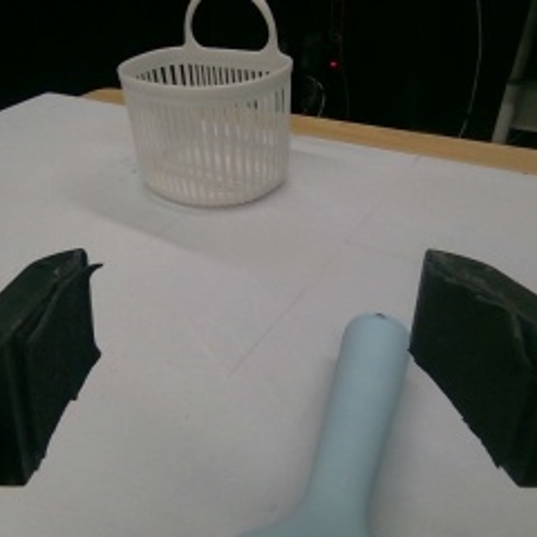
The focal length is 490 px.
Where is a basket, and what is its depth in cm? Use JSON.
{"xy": [206, 95], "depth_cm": 30.7}
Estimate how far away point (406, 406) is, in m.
0.211
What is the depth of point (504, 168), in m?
0.408
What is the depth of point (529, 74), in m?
1.351
